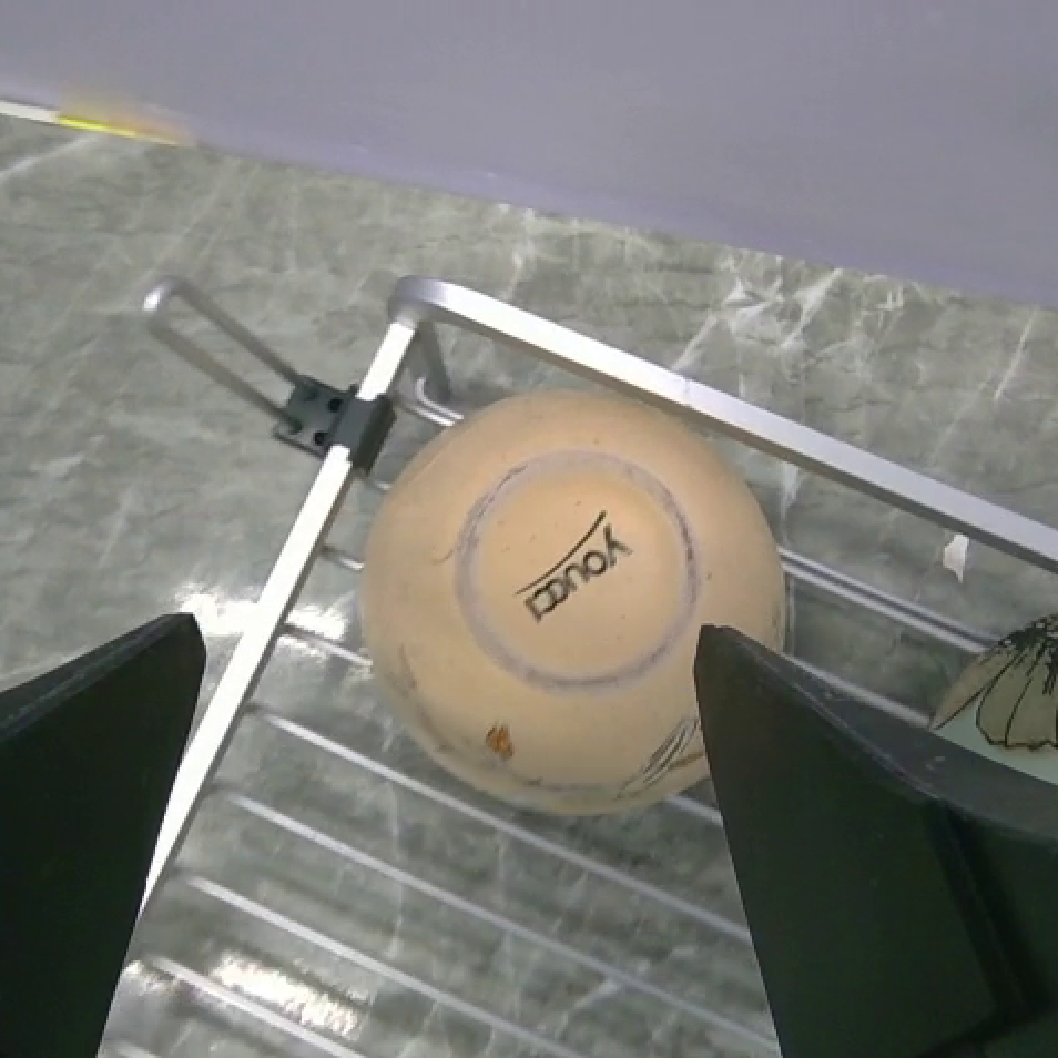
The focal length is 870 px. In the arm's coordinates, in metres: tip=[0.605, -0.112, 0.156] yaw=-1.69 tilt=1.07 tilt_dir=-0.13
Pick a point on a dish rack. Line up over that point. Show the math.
Dish rack: at (604, 992)
Spot straight below the gripper: (450, 650)
Offset right in the image ≈ 0.047 m
Offset up in the image ≈ -0.098 m
Image right, in the arm's axes = (cos(yaw), sin(yaw)) = (cos(-1.69), sin(-1.69)) = (-0.119, -0.993)
Image up, in the arm's axes = (-sin(yaw), cos(yaw)) = (0.993, -0.119)
Move = offset right × image right + offset up × image up = 0.047 × (-0.119, -0.993) + (-0.098) × (0.993, -0.119) = (-0.103, -0.035) m
Target = tip + move = (0.605, -0.112) + (-0.103, -0.035) = (0.502, -0.147) m
Length of the move = √((-0.103)² + (-0.035)²) = 0.109 m
Lined up already (within 0.02 m)? 0.109 ≥ 0.02, so no
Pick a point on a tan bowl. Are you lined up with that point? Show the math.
Tan bowl: at (555, 548)
Spot straight below the gripper: (450, 650)
Offset right in the image ≈ 0.021 m
Offset up in the image ≈ 0.020 m
Image right, in the arm's axes = (cos(yaw), sin(yaw)) = (cos(-1.69), sin(-1.69)) = (-0.119, -0.993)
Image up, in the arm's axes = (-sin(yaw), cos(yaw)) = (0.993, -0.119)
Move = offset right × image right + offset up × image up = 0.021 × (-0.119, -0.993) + 0.020 × (0.993, -0.119) = (0.017, -0.023) m
Target = tip + move = (0.605, -0.112) + (0.017, -0.023) = (0.622, -0.135) m
Length of the move = √(0.017² + (-0.023)²) = 0.029 m
Lined up (within 0.02 m)? 0.029 ≥ 0.02, so no
